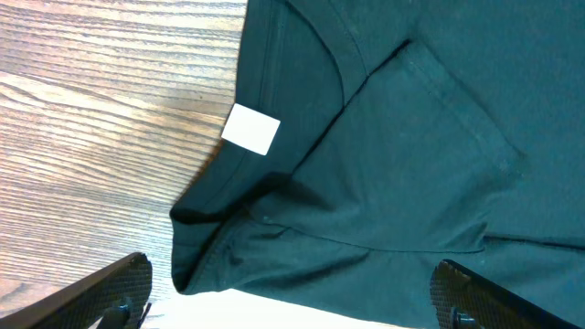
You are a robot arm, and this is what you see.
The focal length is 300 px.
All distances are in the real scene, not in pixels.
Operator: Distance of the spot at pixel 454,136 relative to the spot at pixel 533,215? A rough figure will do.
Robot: 0.11m
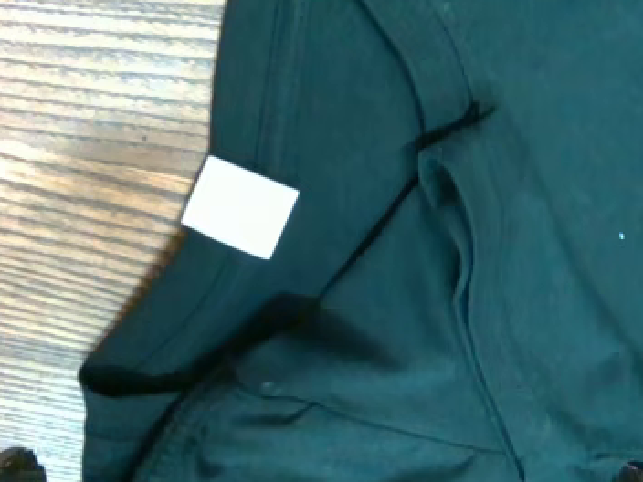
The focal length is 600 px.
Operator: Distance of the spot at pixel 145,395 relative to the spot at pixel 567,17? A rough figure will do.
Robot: 0.21m
